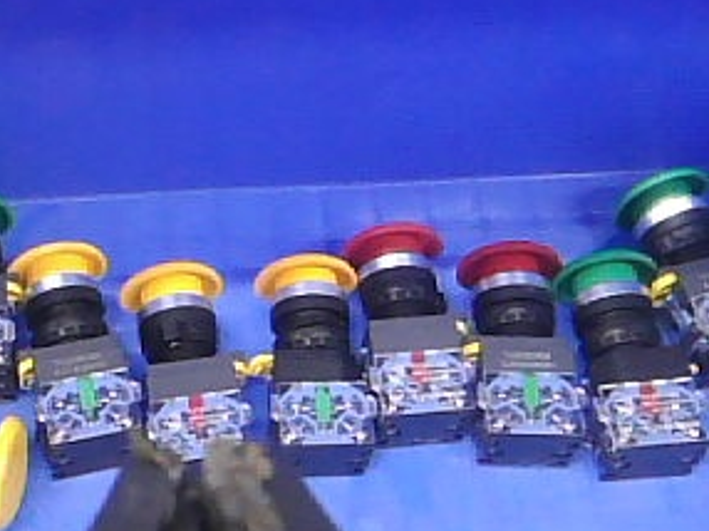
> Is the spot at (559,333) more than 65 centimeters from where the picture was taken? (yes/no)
no
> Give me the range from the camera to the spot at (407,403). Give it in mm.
426 millimeters
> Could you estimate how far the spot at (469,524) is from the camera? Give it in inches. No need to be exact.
17 inches
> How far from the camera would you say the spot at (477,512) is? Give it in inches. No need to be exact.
17 inches
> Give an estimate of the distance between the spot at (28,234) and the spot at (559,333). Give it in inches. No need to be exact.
8 inches
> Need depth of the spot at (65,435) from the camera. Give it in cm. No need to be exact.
40 centimeters
